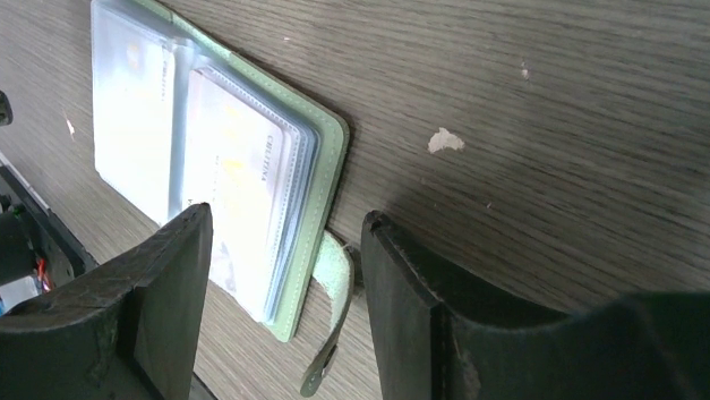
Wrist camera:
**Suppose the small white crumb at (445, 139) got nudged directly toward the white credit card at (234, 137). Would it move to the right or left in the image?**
left

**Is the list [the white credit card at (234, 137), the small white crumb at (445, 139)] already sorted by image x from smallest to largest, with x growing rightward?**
yes

